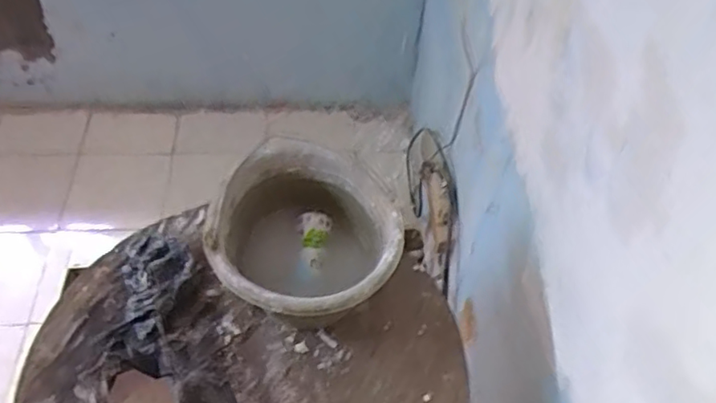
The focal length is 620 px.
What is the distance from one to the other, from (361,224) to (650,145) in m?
0.402

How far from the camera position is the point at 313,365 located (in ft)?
2.806

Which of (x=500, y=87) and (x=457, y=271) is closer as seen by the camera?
(x=500, y=87)

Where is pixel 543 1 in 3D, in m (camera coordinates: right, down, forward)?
(0.256, -0.275, 0.859)

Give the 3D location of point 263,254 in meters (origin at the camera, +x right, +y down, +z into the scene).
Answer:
(-0.134, 0.075, 0.886)

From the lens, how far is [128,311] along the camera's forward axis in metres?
0.885

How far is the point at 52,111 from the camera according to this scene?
2316 millimetres

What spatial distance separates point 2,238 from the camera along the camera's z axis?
2.189 m

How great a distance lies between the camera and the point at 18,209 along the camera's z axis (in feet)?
7.190

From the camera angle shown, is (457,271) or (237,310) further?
(457,271)

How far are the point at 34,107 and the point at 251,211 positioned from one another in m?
1.870

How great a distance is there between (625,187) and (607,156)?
5.6 centimetres

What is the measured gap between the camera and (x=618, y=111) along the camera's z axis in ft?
2.175

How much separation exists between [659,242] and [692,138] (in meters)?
0.105

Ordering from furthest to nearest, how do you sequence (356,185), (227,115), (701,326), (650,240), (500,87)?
(227,115)
(500,87)
(356,185)
(650,240)
(701,326)

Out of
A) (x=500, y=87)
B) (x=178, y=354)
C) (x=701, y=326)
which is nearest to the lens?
(x=701, y=326)

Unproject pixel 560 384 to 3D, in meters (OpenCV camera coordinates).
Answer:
(0.265, 0.239, 0.815)

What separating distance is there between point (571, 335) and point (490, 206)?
1.335ft

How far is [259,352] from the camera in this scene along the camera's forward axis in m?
0.866

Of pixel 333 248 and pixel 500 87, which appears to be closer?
pixel 333 248

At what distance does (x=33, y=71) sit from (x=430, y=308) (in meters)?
2.146

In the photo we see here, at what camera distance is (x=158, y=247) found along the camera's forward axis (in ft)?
3.065

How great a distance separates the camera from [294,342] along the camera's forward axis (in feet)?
2.868
